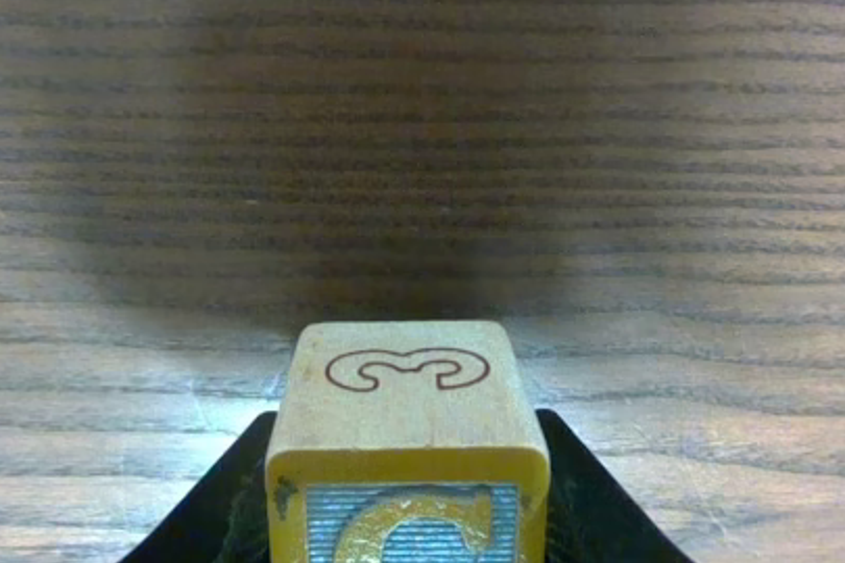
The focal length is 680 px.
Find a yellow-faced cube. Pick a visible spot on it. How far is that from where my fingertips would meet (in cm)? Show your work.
Where the fingertips would meet: pixel (388, 453), depth ≈ 9.5 cm
Yellow-faced cube: pixel (405, 461), depth ≈ 7.1 cm
Ahead = object depth - fingertip depth = 7.1 - 9.5 = -2.4 cm
Right of the fingertips ≈ 0.2 cm
Down from the fingertips ≈ -0.8 cm
Total distance = sqrt(ahead^2 + right^2 + down^2) = sqrt((-2.4)^2 + 0.2^2 + (-0.8)^2) = 2.5 cm
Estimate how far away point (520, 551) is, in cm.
7.5
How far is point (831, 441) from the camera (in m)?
0.123
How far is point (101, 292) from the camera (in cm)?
11.2
